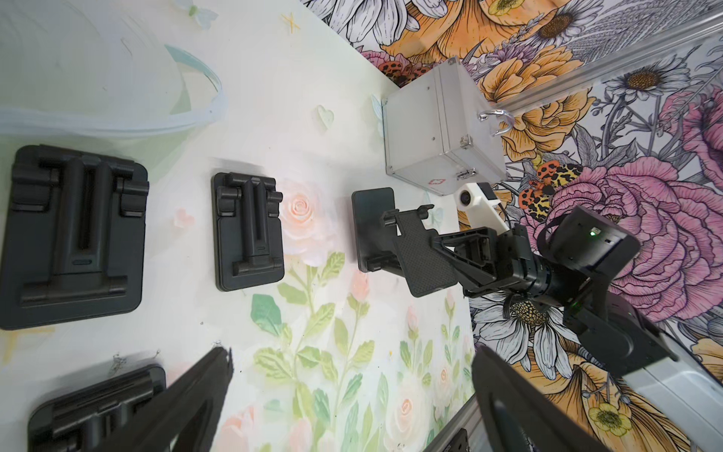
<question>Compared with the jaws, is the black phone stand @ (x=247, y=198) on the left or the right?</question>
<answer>left</answer>
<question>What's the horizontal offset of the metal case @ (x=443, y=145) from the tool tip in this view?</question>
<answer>right by 15.2 centimetres</answer>
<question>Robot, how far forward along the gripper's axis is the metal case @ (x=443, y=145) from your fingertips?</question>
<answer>37.5 centimetres</answer>
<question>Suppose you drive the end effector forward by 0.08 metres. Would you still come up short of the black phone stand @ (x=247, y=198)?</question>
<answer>yep</answer>
